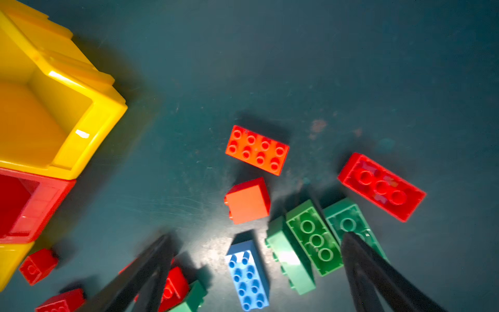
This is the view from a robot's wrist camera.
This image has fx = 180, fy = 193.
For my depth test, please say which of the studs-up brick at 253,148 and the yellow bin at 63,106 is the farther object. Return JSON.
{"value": "yellow bin"}

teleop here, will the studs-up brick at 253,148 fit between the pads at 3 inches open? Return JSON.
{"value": true}

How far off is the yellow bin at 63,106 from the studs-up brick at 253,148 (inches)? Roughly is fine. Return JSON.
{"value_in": 11}

